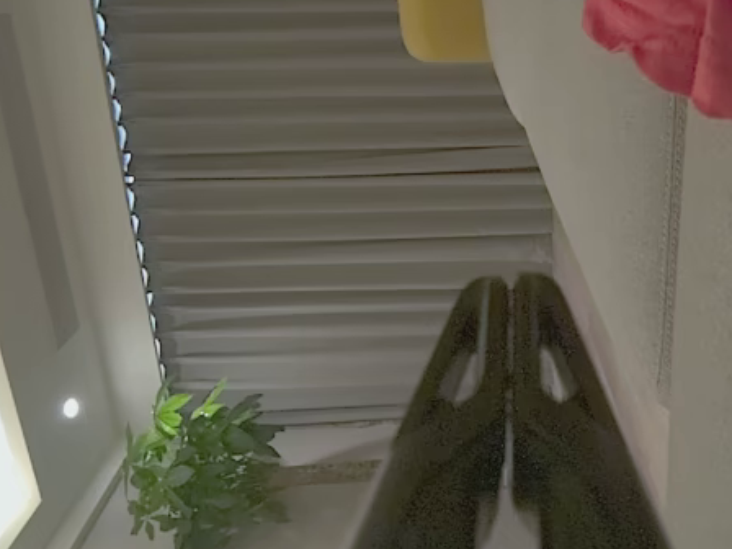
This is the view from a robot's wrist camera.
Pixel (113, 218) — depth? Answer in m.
4.07m.
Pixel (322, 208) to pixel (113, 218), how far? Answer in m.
Roughly 0.98m in a straight line.
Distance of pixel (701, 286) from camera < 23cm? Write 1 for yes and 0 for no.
0
